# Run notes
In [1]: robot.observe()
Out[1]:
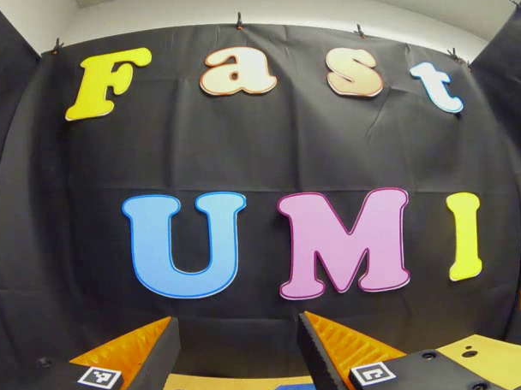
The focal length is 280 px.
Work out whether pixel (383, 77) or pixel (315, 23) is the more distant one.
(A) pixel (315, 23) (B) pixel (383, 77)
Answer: A
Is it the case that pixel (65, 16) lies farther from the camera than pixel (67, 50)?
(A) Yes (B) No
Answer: A
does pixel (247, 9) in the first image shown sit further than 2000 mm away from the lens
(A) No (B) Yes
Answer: A
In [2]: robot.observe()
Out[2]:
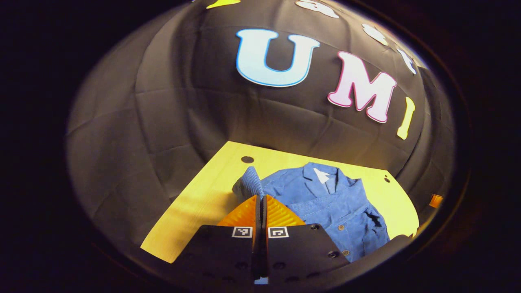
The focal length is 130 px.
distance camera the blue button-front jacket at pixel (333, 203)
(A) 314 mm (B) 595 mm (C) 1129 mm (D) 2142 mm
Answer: A
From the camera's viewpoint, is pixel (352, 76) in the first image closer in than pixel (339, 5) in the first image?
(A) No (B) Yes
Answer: B
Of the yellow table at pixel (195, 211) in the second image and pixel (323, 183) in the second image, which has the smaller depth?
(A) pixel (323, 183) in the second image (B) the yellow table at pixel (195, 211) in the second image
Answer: B
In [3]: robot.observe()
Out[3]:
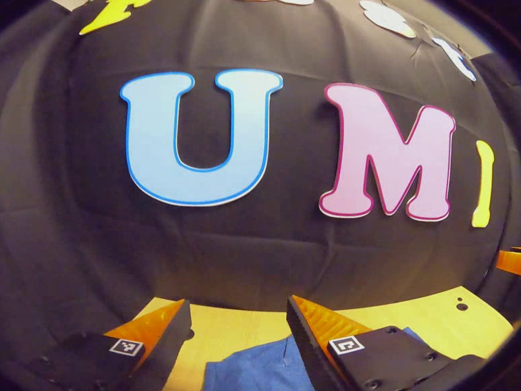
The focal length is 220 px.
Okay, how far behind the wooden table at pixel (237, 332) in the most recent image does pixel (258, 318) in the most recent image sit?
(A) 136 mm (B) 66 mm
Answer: B
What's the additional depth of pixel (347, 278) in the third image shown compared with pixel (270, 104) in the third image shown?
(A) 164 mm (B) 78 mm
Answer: B
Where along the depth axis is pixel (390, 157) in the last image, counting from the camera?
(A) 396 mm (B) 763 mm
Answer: A
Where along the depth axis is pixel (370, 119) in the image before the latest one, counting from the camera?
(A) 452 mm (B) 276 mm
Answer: A
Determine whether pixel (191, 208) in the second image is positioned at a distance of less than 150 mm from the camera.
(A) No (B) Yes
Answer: A
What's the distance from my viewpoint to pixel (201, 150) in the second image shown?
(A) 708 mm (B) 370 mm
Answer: A
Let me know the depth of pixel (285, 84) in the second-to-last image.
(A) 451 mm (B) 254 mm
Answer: A
